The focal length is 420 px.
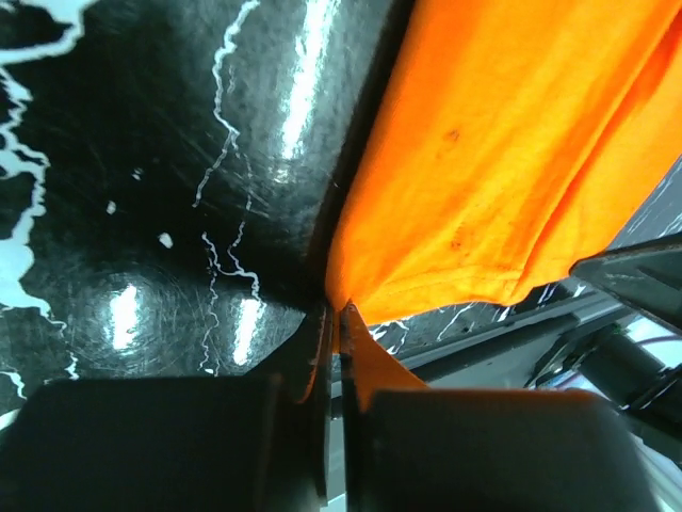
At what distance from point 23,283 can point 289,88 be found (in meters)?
0.071

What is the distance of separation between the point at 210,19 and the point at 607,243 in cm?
26.9

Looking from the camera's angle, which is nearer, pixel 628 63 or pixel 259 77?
pixel 259 77

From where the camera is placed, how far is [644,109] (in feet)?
0.575

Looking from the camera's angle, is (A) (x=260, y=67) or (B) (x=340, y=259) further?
(B) (x=340, y=259)

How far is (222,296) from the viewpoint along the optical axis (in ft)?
0.398

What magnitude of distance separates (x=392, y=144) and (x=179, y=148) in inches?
2.17

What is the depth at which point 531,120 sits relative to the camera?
14.0 cm

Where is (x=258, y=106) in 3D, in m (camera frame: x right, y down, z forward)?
(-0.019, -0.034, 0.091)

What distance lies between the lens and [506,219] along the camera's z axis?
0.569 ft

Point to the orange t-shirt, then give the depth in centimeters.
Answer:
(501, 172), 14.9 centimeters

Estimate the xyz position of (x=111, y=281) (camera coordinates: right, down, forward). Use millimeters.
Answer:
(-55, 5, 98)

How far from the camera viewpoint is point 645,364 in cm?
40.0

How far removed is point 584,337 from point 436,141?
37.7 cm

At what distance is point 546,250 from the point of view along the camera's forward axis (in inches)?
8.25

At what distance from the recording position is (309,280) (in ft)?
0.454

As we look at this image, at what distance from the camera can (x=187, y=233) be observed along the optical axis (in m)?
0.101

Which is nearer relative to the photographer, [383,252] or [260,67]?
[260,67]
